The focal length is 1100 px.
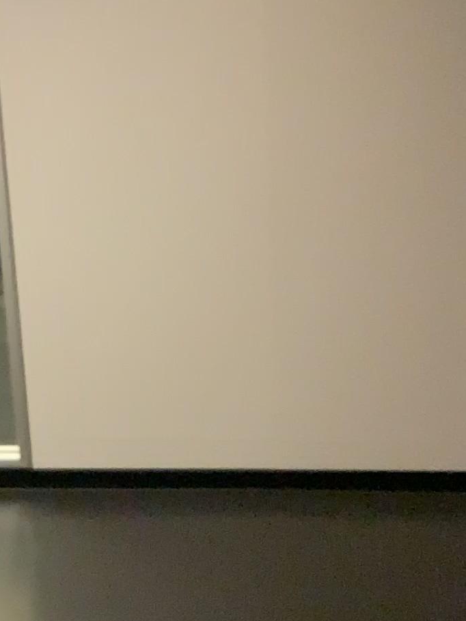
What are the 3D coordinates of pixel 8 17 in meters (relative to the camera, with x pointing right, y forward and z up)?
(-0.62, 3.02, 0.81)

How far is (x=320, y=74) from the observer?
9.84 feet

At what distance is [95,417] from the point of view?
3.31 metres

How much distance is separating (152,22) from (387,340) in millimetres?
1108

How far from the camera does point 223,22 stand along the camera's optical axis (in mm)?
2982

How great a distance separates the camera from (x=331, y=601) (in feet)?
8.83

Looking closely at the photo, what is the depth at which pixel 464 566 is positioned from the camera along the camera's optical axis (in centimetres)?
287

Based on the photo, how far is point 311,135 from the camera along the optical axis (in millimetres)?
3045

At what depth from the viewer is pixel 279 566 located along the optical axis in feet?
9.48

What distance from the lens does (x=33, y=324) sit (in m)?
3.23

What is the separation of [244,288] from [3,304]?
2.35 ft

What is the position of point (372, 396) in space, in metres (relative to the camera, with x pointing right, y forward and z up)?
(0.40, 3.23, -0.25)

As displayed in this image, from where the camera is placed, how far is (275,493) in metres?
3.34

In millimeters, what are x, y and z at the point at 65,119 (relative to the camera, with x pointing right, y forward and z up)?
(-474, 3081, 538)
